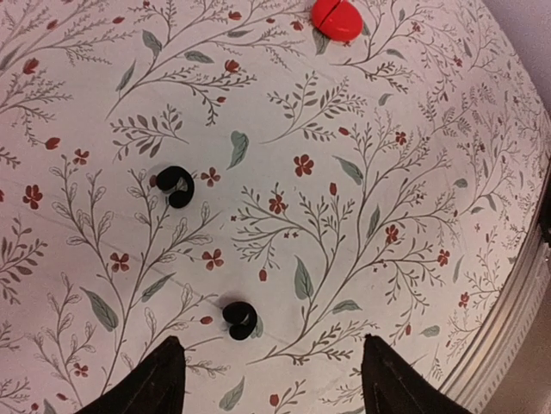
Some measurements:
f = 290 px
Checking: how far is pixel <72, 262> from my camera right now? Approx. 16.0 centimetres
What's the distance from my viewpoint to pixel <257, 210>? Approx. 20.0 centimetres
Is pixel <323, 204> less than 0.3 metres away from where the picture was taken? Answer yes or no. Yes
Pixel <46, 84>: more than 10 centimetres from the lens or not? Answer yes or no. Yes
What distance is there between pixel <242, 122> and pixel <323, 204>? Approx. 8.4 centimetres
